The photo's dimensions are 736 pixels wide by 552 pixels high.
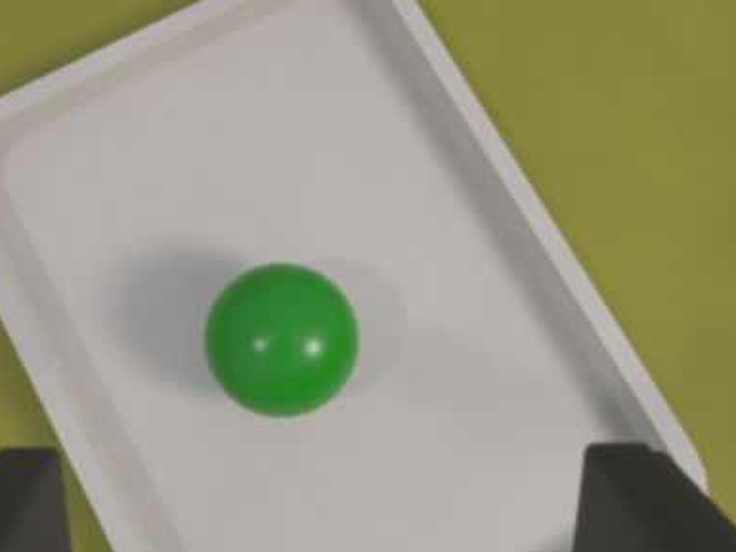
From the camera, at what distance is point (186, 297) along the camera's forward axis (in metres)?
0.257

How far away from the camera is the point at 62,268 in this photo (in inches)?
9.96

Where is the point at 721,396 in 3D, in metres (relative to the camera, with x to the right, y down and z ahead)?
(0.128, 0.044, 0.280)

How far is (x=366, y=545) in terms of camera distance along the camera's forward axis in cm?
24.9

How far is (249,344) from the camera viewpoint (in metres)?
0.209

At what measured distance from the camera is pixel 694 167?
29.6 cm

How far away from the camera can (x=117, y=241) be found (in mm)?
258

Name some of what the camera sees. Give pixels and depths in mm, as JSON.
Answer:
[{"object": "ball", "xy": [281, 340], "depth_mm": 208}, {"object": "tray", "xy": [444, 402], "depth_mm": 263}]

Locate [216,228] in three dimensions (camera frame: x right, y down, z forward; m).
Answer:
(-0.056, -0.018, 0.264)

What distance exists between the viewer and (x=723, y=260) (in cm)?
29.0

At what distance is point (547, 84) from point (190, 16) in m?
0.141

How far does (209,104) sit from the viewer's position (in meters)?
0.272
